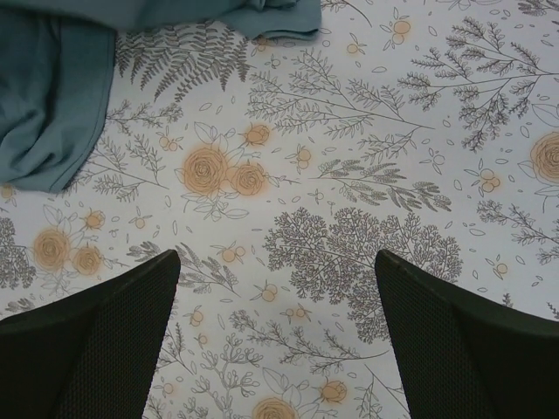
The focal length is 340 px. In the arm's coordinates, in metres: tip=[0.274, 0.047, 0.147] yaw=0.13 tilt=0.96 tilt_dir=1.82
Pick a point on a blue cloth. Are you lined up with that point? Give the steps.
Blue cloth: at (57, 43)
Spot straight below the gripper: (307, 249)
Gap right in the image ≈ -0.240 m
Gap up in the image ≈ 0.198 m
Image right, in the arm's axes = (cos(yaw), sin(yaw)) = (cos(0.13), sin(0.13)) = (0.992, 0.130)
Image up, in the arm's axes = (-sin(yaw), cos(yaw)) = (-0.130, 0.992)
Move = gap right × image right + gap up × image up = -0.240 × (0.992, 0.130) + 0.198 × (-0.130, 0.992) = (-0.264, 0.165) m
New position = tip + move = (0.274, 0.047) + (-0.264, 0.165) = (0.010, 0.212) m
Length of the move = √((-0.264)² + 0.165²) = 0.311 m
Lined up (within 0.02 m)? 0.311 ≥ 0.02, so no
